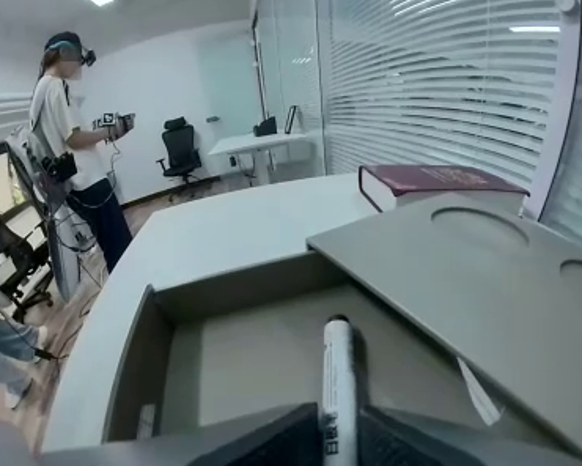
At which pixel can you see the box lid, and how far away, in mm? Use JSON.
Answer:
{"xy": [527, 303], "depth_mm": 77}

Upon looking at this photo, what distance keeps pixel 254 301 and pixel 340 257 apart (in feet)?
0.239

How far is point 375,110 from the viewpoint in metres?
0.705

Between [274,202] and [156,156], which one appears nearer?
[274,202]

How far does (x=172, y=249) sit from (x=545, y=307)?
0.364 metres

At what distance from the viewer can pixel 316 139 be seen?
1.306m

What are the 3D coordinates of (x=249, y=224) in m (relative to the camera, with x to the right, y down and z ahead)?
(-0.057, -0.012, 0.334)

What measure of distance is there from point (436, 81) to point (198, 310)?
598 mm

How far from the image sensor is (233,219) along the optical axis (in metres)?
0.359

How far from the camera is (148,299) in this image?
0.481 feet

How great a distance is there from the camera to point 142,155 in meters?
3.041

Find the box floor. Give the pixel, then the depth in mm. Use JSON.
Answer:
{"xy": [230, 350], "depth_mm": 141}

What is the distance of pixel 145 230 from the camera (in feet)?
1.289

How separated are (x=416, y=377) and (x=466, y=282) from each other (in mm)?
59

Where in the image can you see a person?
(65, 98)

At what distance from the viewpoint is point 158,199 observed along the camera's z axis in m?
3.248

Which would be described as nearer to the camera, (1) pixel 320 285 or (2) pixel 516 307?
(2) pixel 516 307

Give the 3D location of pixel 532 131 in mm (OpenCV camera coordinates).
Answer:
(345, -183, 246)

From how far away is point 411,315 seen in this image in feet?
0.290

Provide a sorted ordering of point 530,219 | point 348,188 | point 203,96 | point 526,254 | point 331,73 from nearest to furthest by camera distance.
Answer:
1. point 526,254
2. point 530,219
3. point 348,188
4. point 331,73
5. point 203,96
